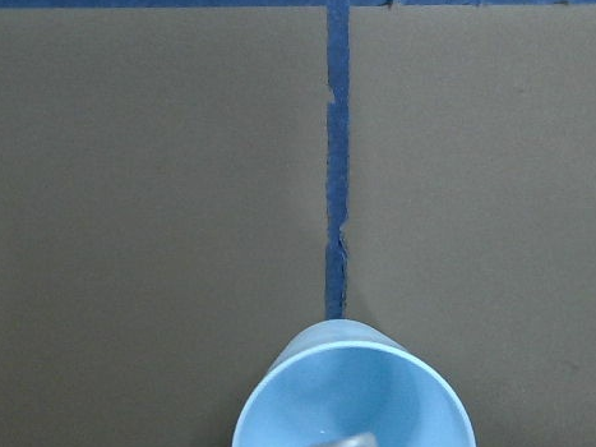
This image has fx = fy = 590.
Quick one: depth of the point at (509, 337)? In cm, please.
The camera is 26.5 centimeters from the point at (509, 337).
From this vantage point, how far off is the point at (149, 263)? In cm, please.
Roughly 26.7 centimeters.
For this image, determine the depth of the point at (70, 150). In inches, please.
I'd say 10.4 inches.
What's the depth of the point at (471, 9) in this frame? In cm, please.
The camera is 25.8 centimeters from the point at (471, 9).
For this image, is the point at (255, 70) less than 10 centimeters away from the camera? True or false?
False.
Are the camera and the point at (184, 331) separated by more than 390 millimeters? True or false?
False.
